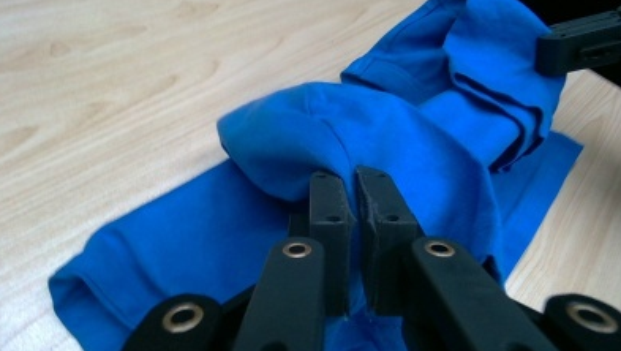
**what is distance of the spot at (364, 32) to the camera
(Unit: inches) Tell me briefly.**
Looks like 12.4 in.

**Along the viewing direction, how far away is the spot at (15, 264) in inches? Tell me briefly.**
Depth: 5.6 in.

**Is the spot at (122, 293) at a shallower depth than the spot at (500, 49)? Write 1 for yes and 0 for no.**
1

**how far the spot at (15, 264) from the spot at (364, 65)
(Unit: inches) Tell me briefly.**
7.9 in

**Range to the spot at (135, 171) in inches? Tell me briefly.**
Its depth is about 7.1 in.

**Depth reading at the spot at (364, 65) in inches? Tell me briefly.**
The depth is 8.4 in.

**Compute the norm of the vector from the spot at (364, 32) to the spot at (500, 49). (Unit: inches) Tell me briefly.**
Straight line: 5.8 in.

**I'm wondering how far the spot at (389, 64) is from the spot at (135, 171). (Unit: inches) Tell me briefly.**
It comes to 6.1 in.

